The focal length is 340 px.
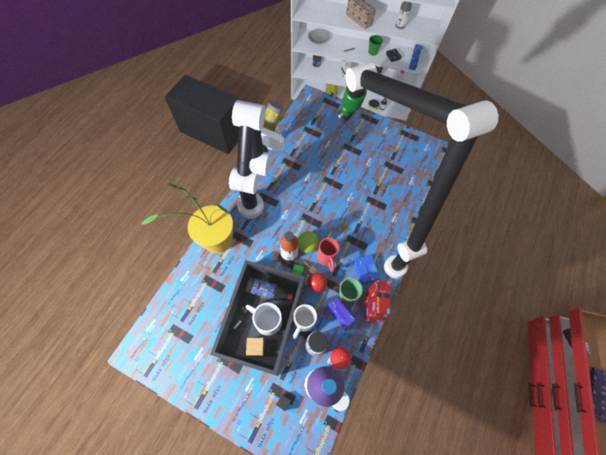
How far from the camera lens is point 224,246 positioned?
3.707 ft

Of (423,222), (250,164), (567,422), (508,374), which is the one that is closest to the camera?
(423,222)

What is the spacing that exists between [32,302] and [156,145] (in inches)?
48.17

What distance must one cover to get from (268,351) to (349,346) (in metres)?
0.255

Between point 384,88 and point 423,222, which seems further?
point 423,222

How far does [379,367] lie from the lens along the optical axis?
6.049 feet

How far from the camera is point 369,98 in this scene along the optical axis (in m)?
2.637

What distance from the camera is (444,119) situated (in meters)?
0.644

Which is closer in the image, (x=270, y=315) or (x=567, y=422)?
(x=270, y=315)

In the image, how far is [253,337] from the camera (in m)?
1.063

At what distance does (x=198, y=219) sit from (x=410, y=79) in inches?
80.71

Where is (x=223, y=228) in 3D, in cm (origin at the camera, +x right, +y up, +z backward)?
(-25.3, -0.4, -107.7)

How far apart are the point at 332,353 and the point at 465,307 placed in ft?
4.321

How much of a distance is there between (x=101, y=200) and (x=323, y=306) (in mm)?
1820

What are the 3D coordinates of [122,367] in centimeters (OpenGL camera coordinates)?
(-54.6, -42.3, -101.9)

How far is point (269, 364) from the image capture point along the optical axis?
3.386 ft

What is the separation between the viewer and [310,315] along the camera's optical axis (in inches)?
43.13

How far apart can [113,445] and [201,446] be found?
43.0 cm

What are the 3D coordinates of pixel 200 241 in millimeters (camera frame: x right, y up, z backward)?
(-322, -44, -1057)

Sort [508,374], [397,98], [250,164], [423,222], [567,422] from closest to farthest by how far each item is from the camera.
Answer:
1. [397,98]
2. [423,222]
3. [250,164]
4. [567,422]
5. [508,374]

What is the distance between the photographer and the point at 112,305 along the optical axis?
1.937m

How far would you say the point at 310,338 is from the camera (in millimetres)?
957
